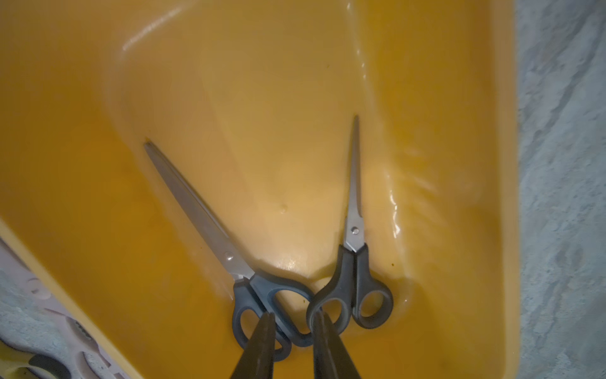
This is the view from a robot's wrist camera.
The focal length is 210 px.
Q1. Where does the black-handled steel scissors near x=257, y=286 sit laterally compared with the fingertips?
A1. left by 2.8 cm

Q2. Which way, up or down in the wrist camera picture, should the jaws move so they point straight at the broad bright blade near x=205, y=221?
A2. up

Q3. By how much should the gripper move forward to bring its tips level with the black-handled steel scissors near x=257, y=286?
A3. 4.7 cm

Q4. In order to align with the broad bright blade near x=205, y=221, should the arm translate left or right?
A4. left

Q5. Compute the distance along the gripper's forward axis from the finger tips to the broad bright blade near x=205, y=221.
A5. 5.6 cm

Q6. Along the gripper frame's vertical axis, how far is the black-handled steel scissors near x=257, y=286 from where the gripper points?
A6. down by 3.4 cm

